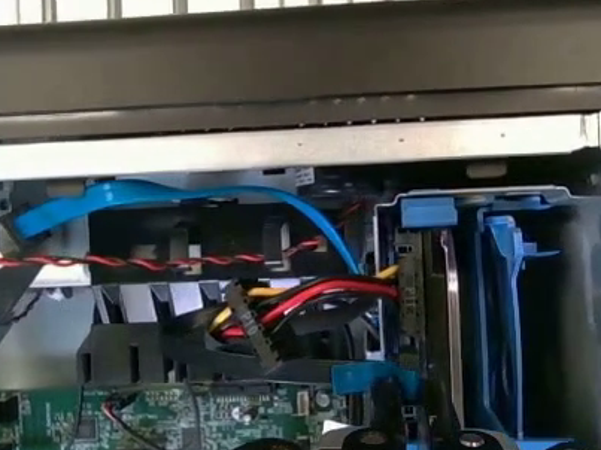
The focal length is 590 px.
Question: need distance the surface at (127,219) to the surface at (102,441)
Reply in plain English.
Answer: The estimated distance from the surface at (102,441) to the surface at (127,219) is 0.157 meters.

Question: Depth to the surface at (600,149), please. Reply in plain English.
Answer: The surface at (600,149) sits 0.157 meters from the camera.

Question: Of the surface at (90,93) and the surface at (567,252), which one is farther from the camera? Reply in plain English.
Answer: Between the surface at (567,252) and the surface at (90,93), the greater distance from the camera belongs to the surface at (567,252).

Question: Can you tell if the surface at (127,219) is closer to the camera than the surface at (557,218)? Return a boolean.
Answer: False

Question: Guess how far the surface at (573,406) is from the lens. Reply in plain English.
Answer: Measured from the camera, the surface at (573,406) is 0.203 meters away.

